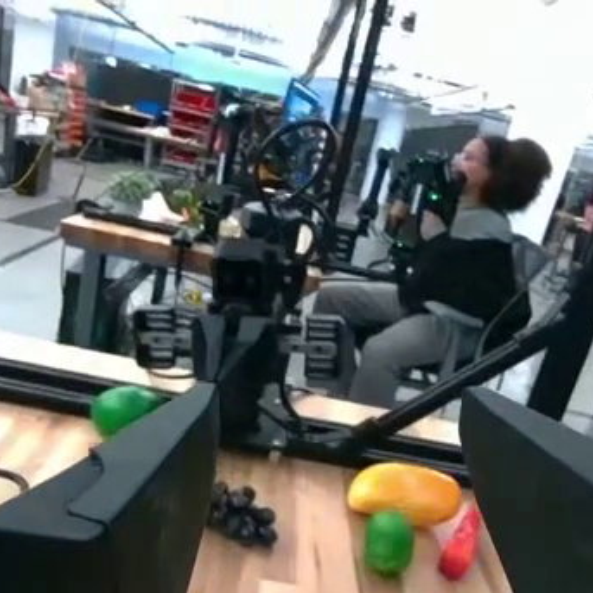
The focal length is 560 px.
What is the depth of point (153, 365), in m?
0.511
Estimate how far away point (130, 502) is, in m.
0.062
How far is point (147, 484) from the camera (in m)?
0.067
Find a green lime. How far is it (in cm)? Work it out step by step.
Pixel: (389, 533)
Opposite edges: (389, 510), (389, 574)
Span in the image = 574 − 510 = 64 px
Physical span ≈ 5.7 cm
Depth = focal length × physical span ÷ span in the image = 560 × 5.7 ÷ 64 = 49.9 cm
